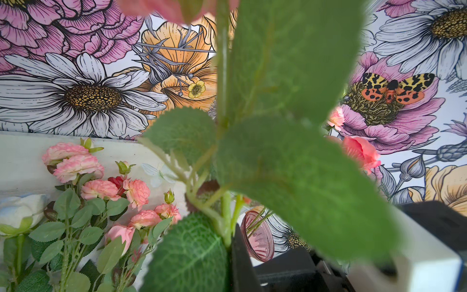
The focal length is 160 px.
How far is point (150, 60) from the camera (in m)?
0.38
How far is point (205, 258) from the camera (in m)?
0.06
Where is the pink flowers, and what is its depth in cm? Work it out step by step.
Position in the image: (101, 187)
Opposite edges: (100, 197), (101, 179)
Apparent size = √((101 − 100)² + (197 − 179)²) = 18 px
Actual size ≈ 3.6 cm
Depth = focal length × actual size / apparent size = 160 × 3.6 / 18 = 32.0 cm
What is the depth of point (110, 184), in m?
0.35
